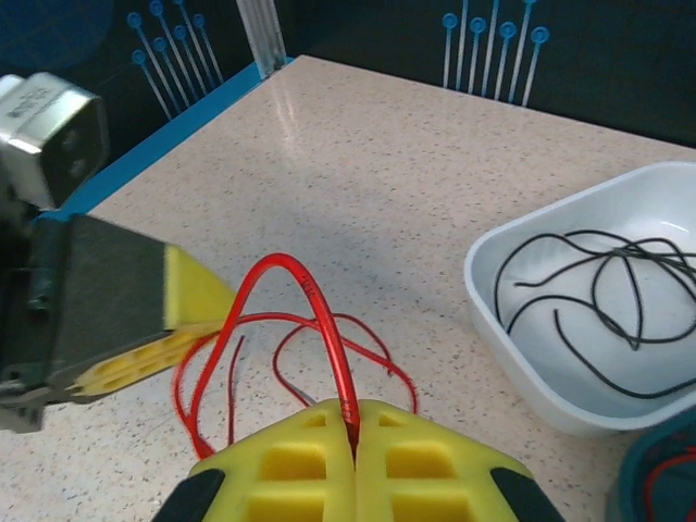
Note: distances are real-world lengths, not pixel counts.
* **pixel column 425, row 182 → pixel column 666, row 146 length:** 0.262 m
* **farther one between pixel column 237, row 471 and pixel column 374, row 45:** pixel column 374, row 45
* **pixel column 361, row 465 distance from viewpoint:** 0.065 m
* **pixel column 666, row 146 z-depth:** 0.456 m
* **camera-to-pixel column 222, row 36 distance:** 0.653 m
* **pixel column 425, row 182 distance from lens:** 0.468 m
